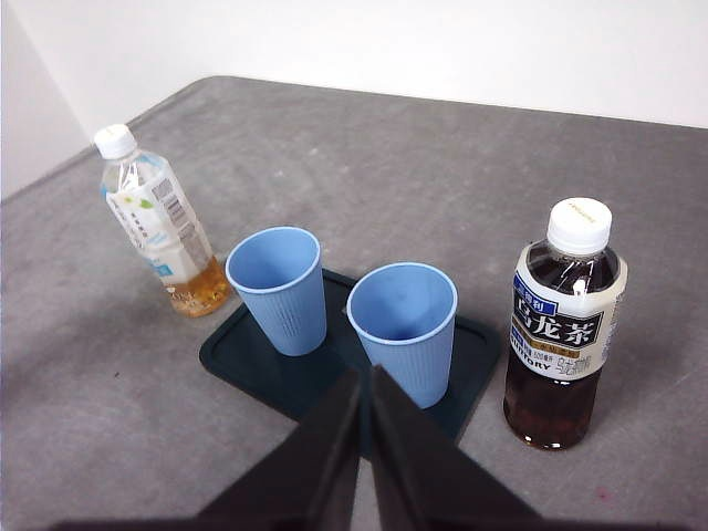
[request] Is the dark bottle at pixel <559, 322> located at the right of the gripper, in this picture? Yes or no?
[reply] yes
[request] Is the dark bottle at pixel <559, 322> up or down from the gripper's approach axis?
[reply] down
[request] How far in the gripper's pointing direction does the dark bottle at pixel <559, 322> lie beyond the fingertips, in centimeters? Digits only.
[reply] 14.0
